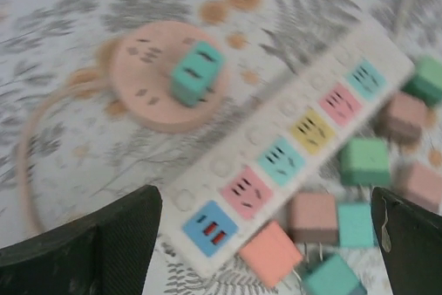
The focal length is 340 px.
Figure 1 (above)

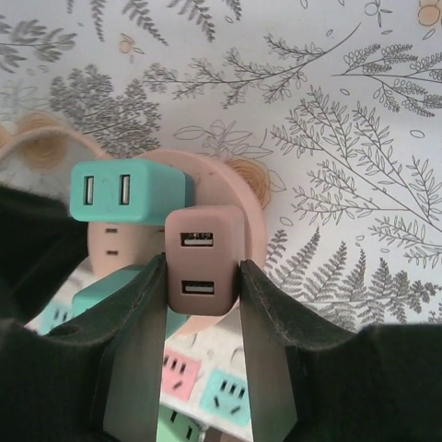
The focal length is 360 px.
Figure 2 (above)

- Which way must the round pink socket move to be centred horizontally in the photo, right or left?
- right
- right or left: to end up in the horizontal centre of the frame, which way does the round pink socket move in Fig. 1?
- right
